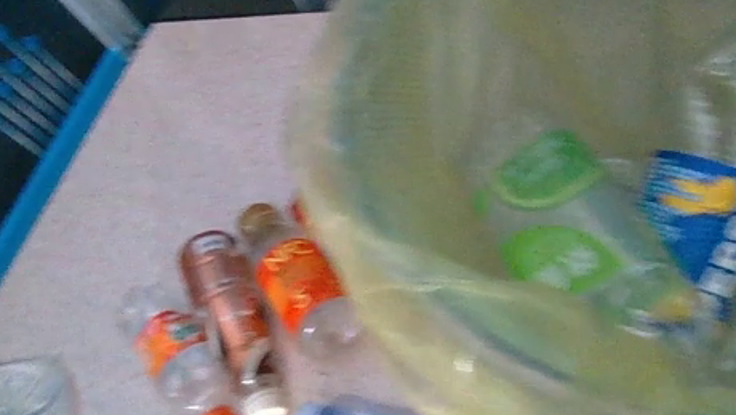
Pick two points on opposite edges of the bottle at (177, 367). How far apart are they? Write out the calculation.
Physical size ~ 5.1 cm
Endpoints: (155, 380), (209, 349)
Apparent size = sqrt((209 - 155)**2 + (380 - 349)**2) = 62 px
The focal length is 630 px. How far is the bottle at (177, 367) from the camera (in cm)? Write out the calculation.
Distance from the camera = focal length * physical size / apparent size = 630 * 5.1 / 62 = 51.8 cm
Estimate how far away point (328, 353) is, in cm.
49.1
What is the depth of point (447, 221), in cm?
28.4
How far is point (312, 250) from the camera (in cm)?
49.4
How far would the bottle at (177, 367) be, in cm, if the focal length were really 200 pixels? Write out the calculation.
Distance from the camera = focal length * physical size / apparent size = 200 * 5.1 / 62 = 16.5 cm
